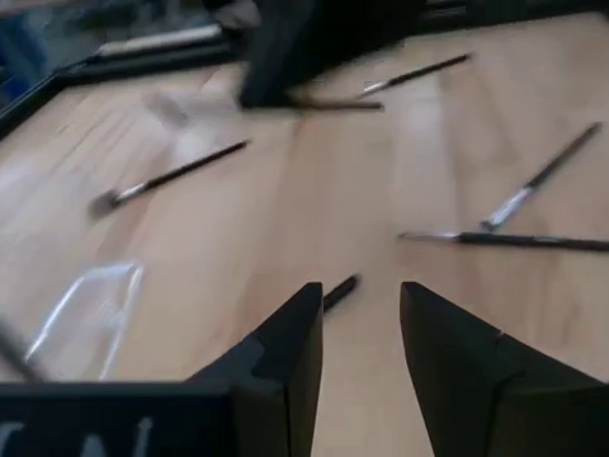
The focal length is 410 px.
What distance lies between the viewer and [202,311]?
0.836 ft

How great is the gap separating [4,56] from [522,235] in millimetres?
3438

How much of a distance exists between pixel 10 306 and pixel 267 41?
0.872 ft

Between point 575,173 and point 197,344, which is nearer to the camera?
point 197,344

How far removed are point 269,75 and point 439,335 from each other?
0.122m

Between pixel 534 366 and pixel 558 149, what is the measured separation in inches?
11.46

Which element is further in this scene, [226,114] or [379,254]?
[226,114]

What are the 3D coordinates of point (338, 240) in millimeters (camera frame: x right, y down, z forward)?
(23, 8, 274)

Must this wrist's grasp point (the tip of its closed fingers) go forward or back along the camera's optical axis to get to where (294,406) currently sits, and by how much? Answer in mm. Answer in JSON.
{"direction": "back", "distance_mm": 41}

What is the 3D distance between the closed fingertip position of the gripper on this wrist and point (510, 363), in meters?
0.050

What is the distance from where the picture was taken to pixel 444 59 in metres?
0.441

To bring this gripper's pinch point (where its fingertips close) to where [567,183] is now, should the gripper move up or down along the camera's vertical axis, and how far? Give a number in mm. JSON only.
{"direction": "up", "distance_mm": 51}

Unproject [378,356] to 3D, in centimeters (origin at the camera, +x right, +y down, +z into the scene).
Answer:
(3.8, 6.5, 20.8)

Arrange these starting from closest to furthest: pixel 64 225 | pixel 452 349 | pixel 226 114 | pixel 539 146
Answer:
pixel 452 349, pixel 539 146, pixel 64 225, pixel 226 114

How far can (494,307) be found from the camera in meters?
0.213

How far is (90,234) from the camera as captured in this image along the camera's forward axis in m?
0.339

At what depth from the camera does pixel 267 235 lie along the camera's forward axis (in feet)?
0.959

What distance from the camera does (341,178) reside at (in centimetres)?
32.3

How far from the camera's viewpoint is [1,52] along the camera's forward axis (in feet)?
8.954

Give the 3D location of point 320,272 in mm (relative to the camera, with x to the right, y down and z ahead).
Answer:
(10, 27, 258)

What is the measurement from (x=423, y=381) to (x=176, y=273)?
0.745 feet

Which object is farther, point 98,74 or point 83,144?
point 98,74

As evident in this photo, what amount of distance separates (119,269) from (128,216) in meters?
0.062

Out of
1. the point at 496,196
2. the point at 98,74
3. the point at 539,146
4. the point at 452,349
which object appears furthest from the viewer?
the point at 98,74

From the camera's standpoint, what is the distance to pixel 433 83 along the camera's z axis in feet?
1.333

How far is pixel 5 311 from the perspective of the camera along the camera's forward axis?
29.2 cm

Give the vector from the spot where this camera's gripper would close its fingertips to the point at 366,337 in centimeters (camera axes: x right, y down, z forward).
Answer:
(1.7, 3.8, 10.9)
